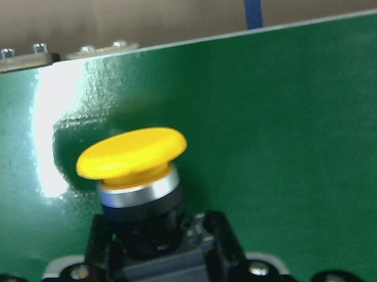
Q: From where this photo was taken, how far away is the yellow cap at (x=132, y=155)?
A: ~14.1 cm
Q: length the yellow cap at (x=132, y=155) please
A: ~4.2 cm
